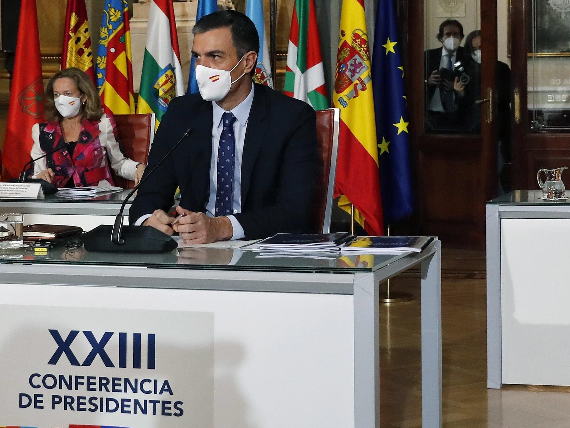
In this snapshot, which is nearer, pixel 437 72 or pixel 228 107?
pixel 228 107

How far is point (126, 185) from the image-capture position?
204 inches

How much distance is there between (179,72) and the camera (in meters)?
6.87

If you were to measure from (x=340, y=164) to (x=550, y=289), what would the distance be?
247cm

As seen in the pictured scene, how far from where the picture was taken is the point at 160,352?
2603 millimetres

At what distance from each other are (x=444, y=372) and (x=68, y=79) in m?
2.12

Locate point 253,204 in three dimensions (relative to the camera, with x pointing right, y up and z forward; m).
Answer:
(-0.09, 0.03, 3.37)

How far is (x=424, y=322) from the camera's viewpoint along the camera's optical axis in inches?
117

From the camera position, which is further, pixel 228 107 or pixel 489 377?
pixel 489 377

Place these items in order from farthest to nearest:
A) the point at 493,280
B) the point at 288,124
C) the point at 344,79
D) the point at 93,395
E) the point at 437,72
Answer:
1. the point at 437,72
2. the point at 344,79
3. the point at 493,280
4. the point at 288,124
5. the point at 93,395

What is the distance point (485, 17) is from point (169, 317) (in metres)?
5.41

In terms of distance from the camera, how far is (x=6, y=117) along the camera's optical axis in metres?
7.90

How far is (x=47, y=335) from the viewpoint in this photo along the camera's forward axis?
2678mm

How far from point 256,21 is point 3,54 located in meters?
2.01

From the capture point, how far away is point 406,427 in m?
3.76

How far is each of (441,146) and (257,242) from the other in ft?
16.4

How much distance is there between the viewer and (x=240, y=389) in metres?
2.55

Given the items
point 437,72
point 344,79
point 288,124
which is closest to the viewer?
point 288,124

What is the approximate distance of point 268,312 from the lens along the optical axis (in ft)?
8.27

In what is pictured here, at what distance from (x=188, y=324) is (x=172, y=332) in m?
0.04

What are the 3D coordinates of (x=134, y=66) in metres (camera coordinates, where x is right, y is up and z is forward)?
(-0.98, 0.97, 7.49)

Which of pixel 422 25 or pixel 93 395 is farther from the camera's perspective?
pixel 422 25

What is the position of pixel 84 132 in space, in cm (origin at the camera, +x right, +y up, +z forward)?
(-89, 37, 519)
